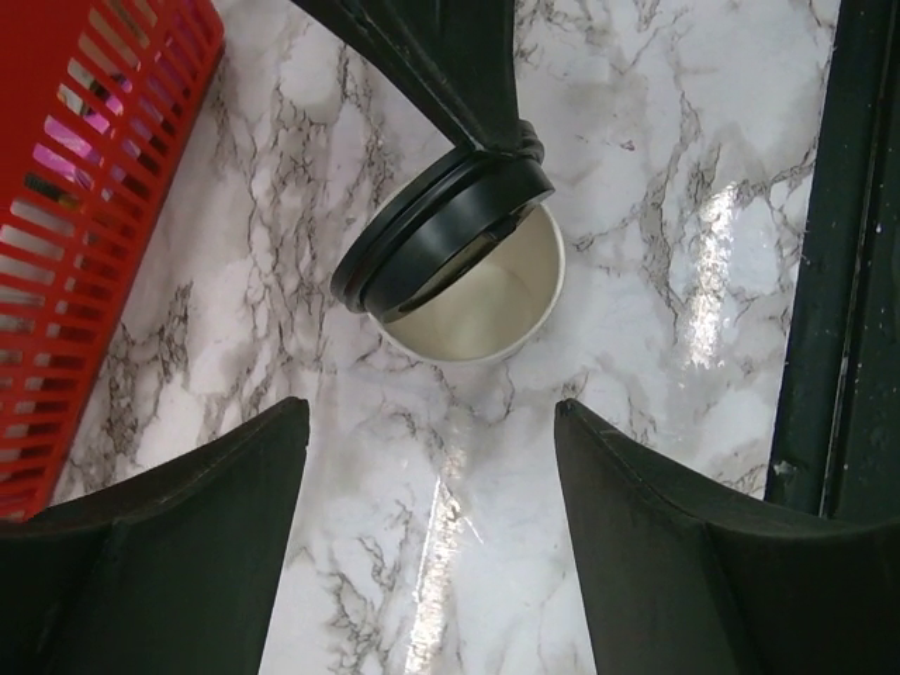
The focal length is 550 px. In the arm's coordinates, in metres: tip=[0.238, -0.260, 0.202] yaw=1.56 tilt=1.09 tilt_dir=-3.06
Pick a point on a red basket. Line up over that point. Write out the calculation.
Red basket: pixel (104, 78)
Going straight down, the gripper lands at: (499, 439)
Error right in the image: about -0.202 m
Error up in the image: about 0.194 m
Image right, in the arm's axes = (cos(yaw), sin(yaw)) = (cos(1.56), sin(1.56)) = (0.011, 1.000)
Image up, in the arm's axes = (-sin(yaw), cos(yaw)) = (-1.000, 0.011)
Move = error right * image right + error up * image up = -0.202 * (0.011, 1.000) + 0.194 * (-1.000, 0.011) = (-0.196, -0.200) m
Goal = tip + move = (0.238, -0.260) + (-0.196, -0.200) = (0.042, -0.460) m
Length of the move = sqrt((-0.196)^2 + (-0.200)^2) = 0.280 m
Already lined up (within 0.02 m)? 0.280 >= 0.02, so no
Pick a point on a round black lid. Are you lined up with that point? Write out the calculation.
Round black lid: pixel (470, 200)
Going straight down, the gripper lands at: (499, 439)
Error right in the image: about 0.011 m, after correcting for the viewing angle (in raw pixels, the point is left of the landing spot)
Error up in the image: about 0.060 m
Image right, in the arm's axes = (cos(yaw), sin(yaw)) = (cos(1.56), sin(1.56)) = (0.011, 1.000)
Image up, in the arm's axes = (-sin(yaw), cos(yaw)) = (-1.000, 0.011)
Move = error right * image right + error up * image up = 0.011 * (0.011, 1.000) + 0.060 * (-1.000, 0.011) = (-0.060, 0.012) m
Goal = tip + move = (0.238, -0.260) + (-0.060, 0.012) = (0.178, -0.248) m
Length of the move = sqrt((-0.060)^2 + 0.012^2) = 0.061 m
Lined up (within 0.02 m)? 0.061 >= 0.02, so no
